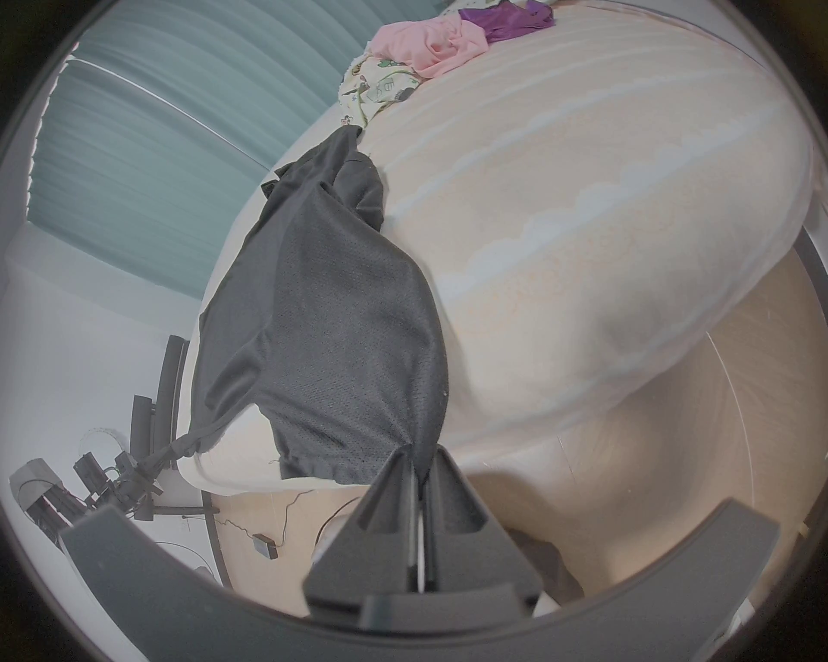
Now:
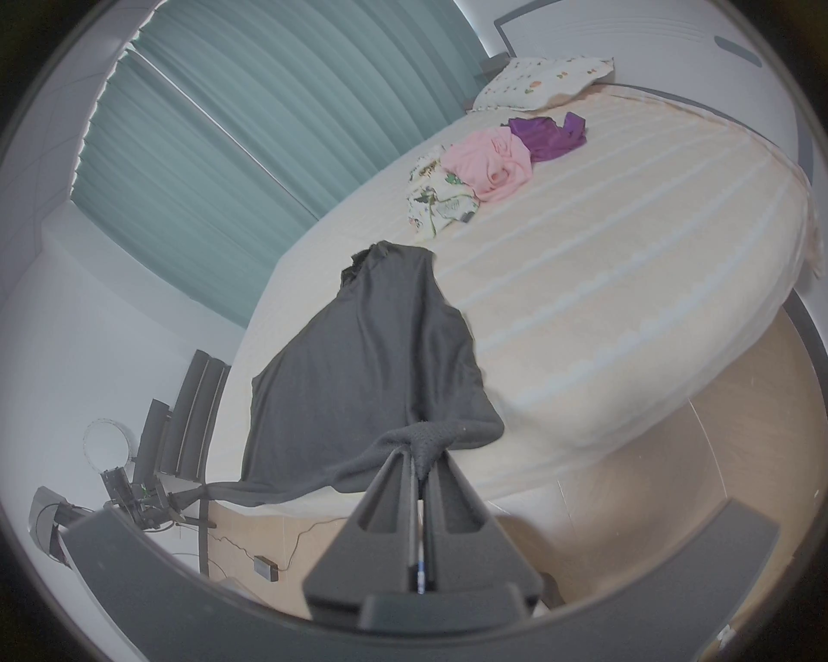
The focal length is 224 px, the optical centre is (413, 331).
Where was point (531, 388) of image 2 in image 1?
[501, 250]
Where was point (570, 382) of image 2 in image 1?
[584, 226]
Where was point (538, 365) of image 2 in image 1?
[509, 207]
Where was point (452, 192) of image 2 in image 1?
[385, 72]
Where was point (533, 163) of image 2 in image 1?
[490, 42]
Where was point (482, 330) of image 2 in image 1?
[409, 187]
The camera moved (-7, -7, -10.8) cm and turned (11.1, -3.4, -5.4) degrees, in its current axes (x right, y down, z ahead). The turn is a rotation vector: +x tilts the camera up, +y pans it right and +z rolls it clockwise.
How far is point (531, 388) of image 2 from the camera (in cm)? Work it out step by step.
Same point in image 1: (501, 250)
Lens distortion: too large to triangulate
Estimated depth ≈ 20.2 cm
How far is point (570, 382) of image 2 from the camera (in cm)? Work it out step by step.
Same point in image 1: (584, 226)
Lens distortion: too large to triangulate
Estimated depth ≈ 18.5 cm
